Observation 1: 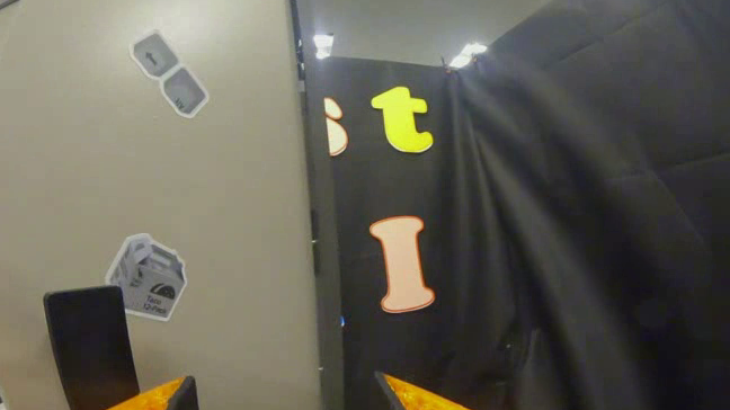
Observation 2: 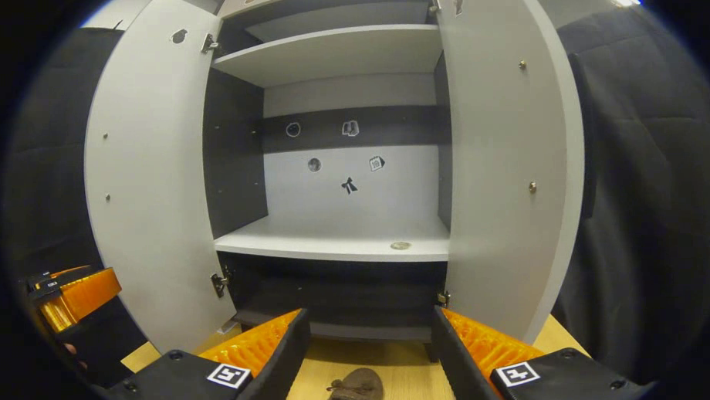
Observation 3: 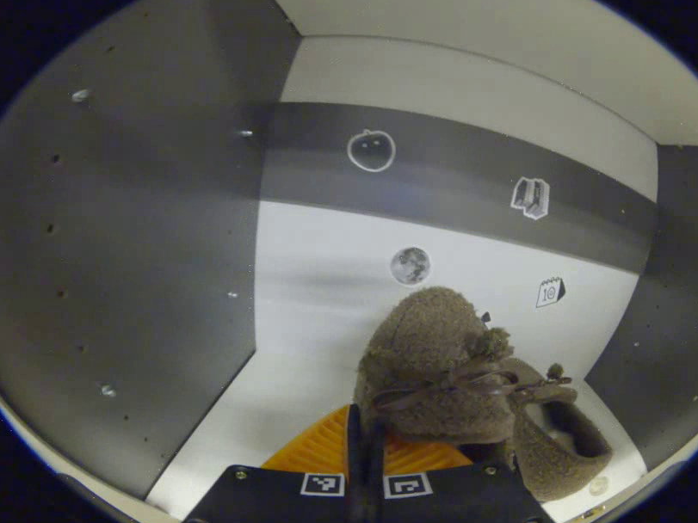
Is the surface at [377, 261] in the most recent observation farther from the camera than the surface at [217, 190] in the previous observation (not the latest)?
No
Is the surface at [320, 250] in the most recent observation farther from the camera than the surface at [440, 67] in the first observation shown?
No
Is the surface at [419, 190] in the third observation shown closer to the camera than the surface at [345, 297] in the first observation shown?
Yes
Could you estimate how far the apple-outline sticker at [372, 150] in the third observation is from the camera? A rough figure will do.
22cm
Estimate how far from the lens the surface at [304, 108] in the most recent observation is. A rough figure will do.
20cm
